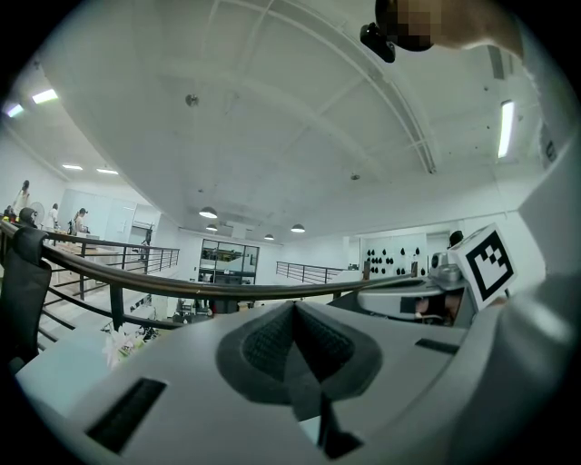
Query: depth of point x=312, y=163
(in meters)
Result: 3.12 m
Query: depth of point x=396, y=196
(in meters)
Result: 3.05 m
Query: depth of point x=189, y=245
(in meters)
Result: 5.93 m
